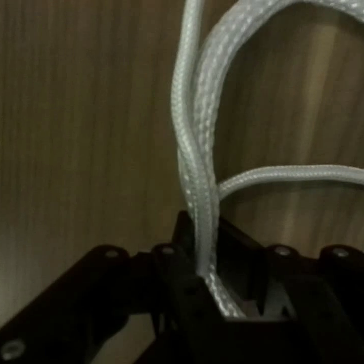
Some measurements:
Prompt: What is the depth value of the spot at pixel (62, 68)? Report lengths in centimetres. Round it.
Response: 16 cm

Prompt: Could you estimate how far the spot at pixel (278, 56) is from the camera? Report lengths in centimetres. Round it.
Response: 17 cm

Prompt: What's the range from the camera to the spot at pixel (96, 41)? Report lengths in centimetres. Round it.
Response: 16 cm

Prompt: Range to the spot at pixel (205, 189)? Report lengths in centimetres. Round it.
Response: 16 cm

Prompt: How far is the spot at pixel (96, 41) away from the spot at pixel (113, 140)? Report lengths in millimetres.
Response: 45 mm

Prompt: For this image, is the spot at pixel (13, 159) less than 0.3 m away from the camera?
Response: Yes

